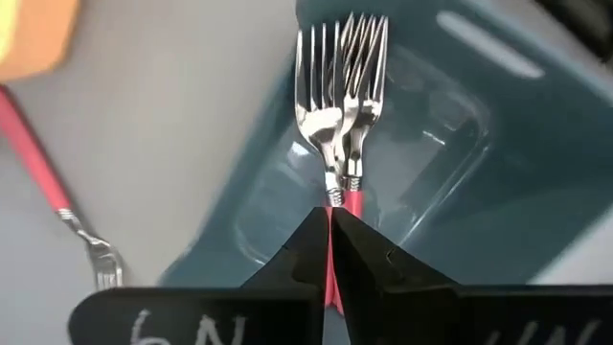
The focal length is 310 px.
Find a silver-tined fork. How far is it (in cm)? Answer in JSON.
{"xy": [320, 94], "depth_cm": 17.4}
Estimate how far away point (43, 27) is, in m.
0.18
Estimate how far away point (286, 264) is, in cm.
6.7
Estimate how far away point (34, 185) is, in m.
0.24
